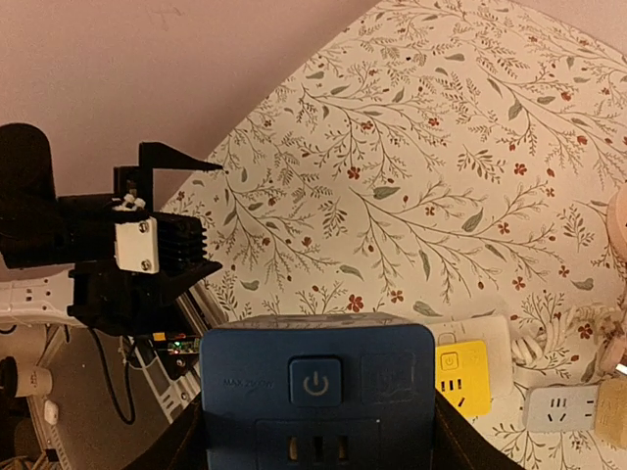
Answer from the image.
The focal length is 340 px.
range offset the point at column 474, row 174 behind the point at column 154, row 256 ... 0.161 m
the point at column 31, row 181 depth value ... 0.145 m
more distant of the point at column 436, row 46 / the point at column 528, row 191 ... the point at column 436, row 46
viewer distance to the point at column 454, row 350 ... 0.225 m
the point at column 69, row 404 observed depth ... 0.467 m
